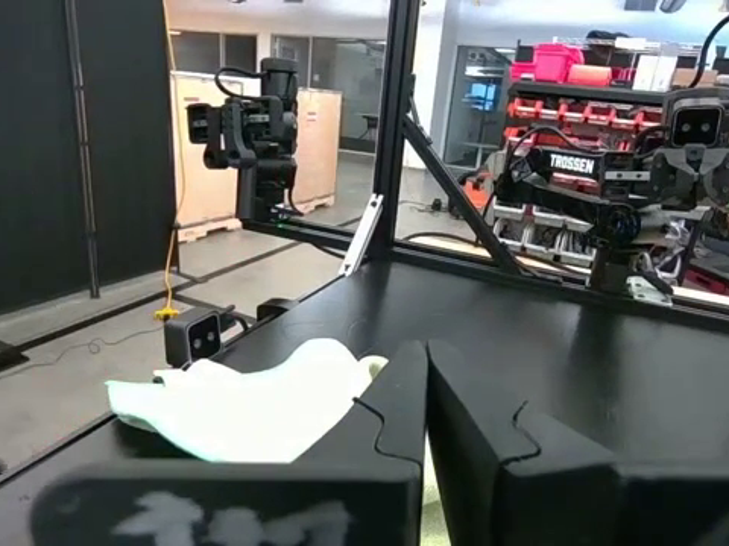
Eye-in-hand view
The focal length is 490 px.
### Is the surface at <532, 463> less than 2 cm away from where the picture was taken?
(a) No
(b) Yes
(a) No

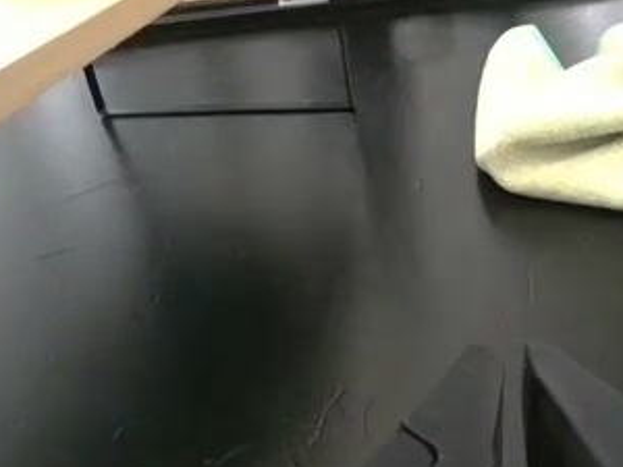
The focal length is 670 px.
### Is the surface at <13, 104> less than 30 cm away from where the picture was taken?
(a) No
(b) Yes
(b) Yes

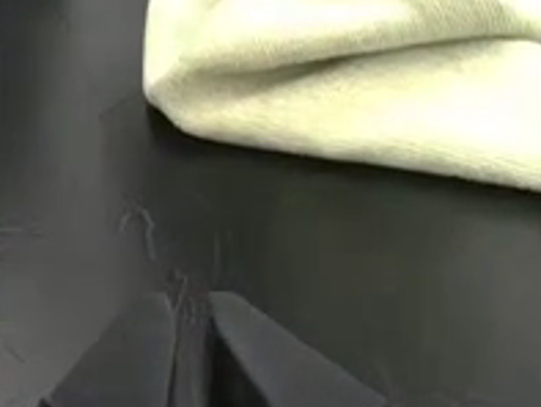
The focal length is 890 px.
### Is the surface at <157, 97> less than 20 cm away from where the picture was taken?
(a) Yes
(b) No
(b) No

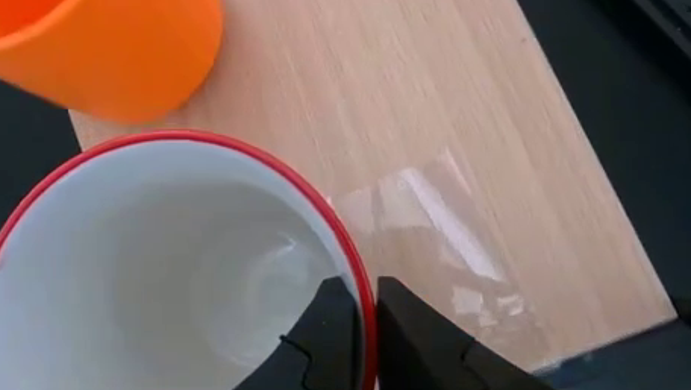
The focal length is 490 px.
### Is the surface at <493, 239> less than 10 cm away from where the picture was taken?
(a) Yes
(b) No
(b) No

